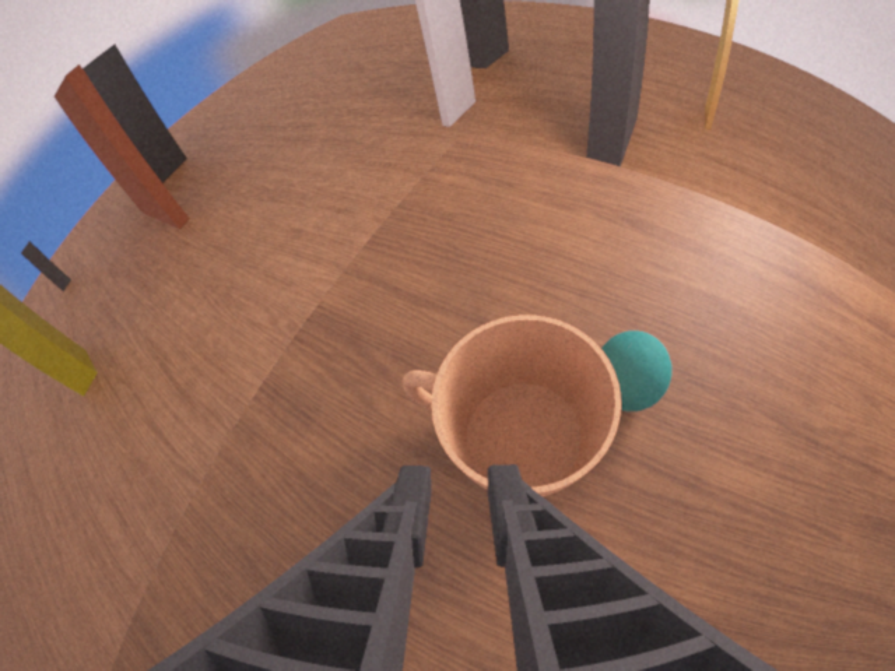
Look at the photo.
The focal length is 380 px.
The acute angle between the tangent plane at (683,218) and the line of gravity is 90 deg.
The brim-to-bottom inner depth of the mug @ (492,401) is 0.082 m.
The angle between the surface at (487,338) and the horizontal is 89 deg.
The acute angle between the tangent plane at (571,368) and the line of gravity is 4 deg.
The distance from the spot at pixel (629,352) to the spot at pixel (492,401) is 0.106 m.
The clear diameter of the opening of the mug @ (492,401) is 0.093 m.
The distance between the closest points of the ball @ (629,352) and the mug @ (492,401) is 0.011 m.
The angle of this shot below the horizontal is 59 deg.
